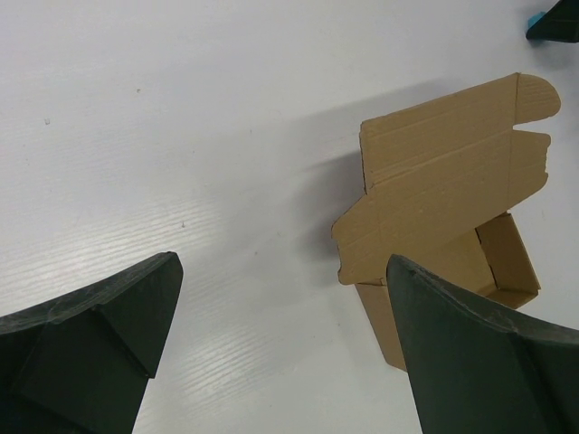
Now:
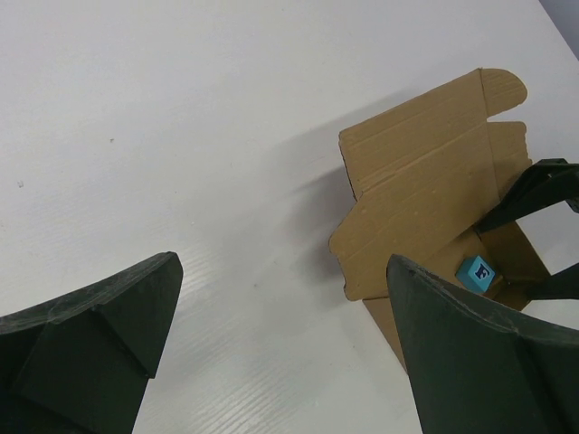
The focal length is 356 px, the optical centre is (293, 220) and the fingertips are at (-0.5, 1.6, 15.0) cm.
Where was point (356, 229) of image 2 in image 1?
[360, 219]
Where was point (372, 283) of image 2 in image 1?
[366, 270]
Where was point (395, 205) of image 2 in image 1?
[403, 201]
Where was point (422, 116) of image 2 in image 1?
[448, 116]
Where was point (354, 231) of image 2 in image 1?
[357, 220]
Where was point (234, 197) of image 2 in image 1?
[248, 165]
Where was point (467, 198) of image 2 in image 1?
[474, 202]
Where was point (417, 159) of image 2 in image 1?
[433, 158]
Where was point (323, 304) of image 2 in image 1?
[316, 281]
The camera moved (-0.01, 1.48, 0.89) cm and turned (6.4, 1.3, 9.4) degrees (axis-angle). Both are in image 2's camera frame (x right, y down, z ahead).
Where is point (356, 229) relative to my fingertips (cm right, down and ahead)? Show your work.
Match in image 1: (360, 219)
Lens distortion: small
Without the rotation = (360, 219) rotated by (-6.4, -1.3, -9.4) degrees = (354, 248)
Disparity in y = 248 - 229 = 19 px
Pixels from centre = 248 - 220 = 28 px
Depth = (focal length * move down - pixels from centre * move ahead) / disparity = (356 * 1.48 - 28 * 0.89) / 19 = (526.88 - 24.92) / 19 = 501.96 / 19 = 26.4 cm
Right of the camera = (x - centre x) * depth / focal length = (356 - 293) * 26.4 / 356 = 4.7 cm
Down from the camera = (y - centre y) * depth / focal length = (229 - 220) * 26.4 / 356 = 0.7 cm
Offset = (right, down, depth) - fingertips = (4.7, 0.7, 26.4) - (-0.5, 1.6, 15.0) = (5.2, -0.9, 11.4) cm
Would closing now pinch that exact spot? no
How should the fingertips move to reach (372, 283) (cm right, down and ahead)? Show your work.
Match in image 1: (366, 270)
Lens distortion: small
Without the rotation = (366, 270) rotated by (-6.4, -1.3, -9.4) degrees = (370, 299)
Disparity in y = 299 - 283 = 16 px
Pixels from centre = 299 - 220 = 79 px
Depth = (focal length * move down - pixels from centre * move ahead) / disparity = (356 * 1.48 - 79 * 0.89) / 16 = (526.88 - 70.31) / 16 = 456.57 / 16 = 28.5 cm
Right of the camera = (x - centre x) * depth / focal length = (372 - 293) * 28.5 / 356 = 6.3 cm
Down from the camera = (y - centre y) * depth / focal length = (283 - 220) * 28.5 / 356 = 5.0 cm
Offset = (right, down, depth) - fingertips = (6.3, 5.0, 28.5) - (-0.5, 1.6, 15.0) = (6.8, 3.4, 13.5) cm
Would closing now pinch that exact spot? no
